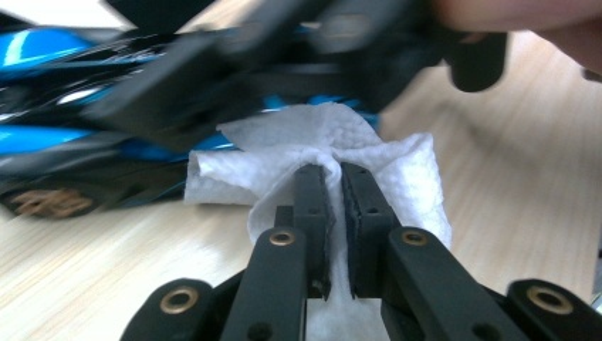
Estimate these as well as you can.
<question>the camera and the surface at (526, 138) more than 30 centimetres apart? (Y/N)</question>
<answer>N</answer>
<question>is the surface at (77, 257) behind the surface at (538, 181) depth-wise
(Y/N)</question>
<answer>N</answer>
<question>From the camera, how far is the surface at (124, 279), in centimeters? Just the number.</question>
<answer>9.4</answer>
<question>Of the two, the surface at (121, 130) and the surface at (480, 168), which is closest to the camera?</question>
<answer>surface at (121, 130)</answer>
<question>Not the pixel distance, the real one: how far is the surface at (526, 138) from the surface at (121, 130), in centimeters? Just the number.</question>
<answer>18.3</answer>
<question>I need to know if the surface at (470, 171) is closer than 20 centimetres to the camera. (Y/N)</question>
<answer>Y</answer>
